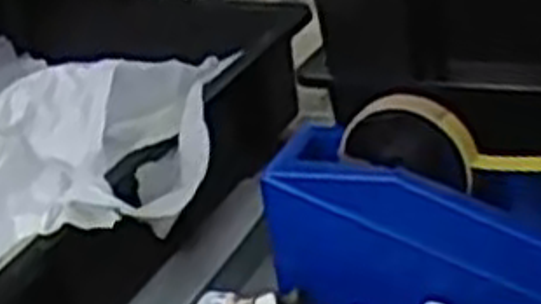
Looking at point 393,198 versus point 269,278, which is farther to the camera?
point 269,278

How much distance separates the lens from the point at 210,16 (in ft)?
2.911

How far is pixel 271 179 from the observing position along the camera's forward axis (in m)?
0.647

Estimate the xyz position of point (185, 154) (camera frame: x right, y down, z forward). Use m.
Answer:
(-0.052, 0.002, 0.715)

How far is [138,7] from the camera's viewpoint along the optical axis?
909mm

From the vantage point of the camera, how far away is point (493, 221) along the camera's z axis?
599mm

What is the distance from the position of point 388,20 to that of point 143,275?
0.714ft

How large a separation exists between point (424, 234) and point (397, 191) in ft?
0.093

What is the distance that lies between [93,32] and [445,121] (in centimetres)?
42.9

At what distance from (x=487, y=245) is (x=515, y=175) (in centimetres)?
4.1

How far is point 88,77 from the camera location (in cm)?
71.9

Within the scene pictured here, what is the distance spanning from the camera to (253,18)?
2.823ft

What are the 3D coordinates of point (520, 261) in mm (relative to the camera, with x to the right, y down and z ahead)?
(131, 57, 598)

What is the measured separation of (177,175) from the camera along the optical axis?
2.321 ft

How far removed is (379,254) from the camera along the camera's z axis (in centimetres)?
63.6

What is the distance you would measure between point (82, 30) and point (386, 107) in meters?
0.414

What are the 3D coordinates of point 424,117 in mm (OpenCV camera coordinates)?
(82, -18, 611)

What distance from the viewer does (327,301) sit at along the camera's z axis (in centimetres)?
66.3

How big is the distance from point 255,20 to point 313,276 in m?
0.265
